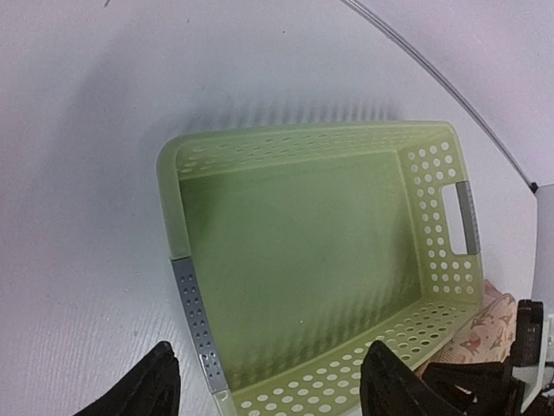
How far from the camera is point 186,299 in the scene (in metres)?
0.152

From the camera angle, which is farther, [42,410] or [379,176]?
[379,176]

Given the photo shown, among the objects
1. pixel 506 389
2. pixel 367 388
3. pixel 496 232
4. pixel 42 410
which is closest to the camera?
pixel 367 388

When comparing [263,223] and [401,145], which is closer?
[263,223]

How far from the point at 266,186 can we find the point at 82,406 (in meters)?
0.246

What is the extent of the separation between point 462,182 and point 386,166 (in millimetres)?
91

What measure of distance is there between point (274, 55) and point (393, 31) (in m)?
0.265

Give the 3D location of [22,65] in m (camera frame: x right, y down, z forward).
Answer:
(-0.215, -0.119, 0.180)

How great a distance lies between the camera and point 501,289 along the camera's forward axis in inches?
18.55

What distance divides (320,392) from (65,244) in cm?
22.7

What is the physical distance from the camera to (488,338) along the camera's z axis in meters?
0.329

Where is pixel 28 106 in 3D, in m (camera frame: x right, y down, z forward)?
(-0.198, -0.079, 0.184)

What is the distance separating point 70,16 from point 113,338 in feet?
0.915

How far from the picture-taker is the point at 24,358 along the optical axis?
16.3cm

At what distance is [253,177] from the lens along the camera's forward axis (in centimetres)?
26.6

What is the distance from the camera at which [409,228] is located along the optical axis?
13.87 inches

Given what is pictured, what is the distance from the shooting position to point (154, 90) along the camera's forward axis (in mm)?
235

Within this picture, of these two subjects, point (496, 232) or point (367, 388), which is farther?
point (496, 232)

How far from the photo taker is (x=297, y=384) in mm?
236

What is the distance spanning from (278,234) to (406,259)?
172 millimetres

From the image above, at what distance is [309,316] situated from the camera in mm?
277

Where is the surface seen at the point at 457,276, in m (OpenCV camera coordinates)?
(0.204, 0.078, 0.307)

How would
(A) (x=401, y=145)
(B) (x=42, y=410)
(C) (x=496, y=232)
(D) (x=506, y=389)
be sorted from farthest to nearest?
(C) (x=496, y=232), (A) (x=401, y=145), (D) (x=506, y=389), (B) (x=42, y=410)
